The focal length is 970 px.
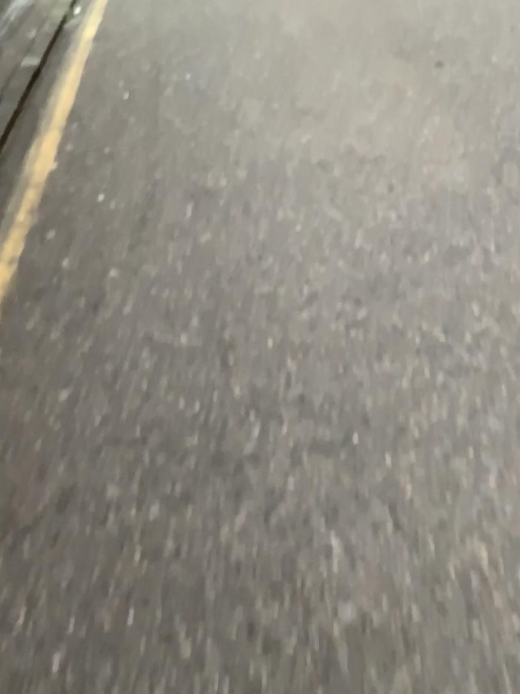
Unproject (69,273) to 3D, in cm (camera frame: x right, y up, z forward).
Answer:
(-61, 24, 314)

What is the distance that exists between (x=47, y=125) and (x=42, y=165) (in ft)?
1.87

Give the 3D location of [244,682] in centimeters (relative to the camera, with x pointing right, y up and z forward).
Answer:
(-2, -55, 162)

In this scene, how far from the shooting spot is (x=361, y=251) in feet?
9.42

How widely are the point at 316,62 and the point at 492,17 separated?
3.09 ft

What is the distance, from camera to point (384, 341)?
2.42m

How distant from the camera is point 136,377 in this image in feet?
8.23

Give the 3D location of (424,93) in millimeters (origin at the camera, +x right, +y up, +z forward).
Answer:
(694, 1068, 4012)

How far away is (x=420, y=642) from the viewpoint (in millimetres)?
1605

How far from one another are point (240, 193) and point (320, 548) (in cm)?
188

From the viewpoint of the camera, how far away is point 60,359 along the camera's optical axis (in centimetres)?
267

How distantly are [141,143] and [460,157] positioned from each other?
1469 millimetres

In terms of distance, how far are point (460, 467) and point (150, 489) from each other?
2.17 ft

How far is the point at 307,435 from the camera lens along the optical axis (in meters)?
2.15

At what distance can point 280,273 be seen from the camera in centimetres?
284

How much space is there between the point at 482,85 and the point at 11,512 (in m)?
2.76

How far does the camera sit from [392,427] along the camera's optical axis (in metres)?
2.12

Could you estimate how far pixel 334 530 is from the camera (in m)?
1.88
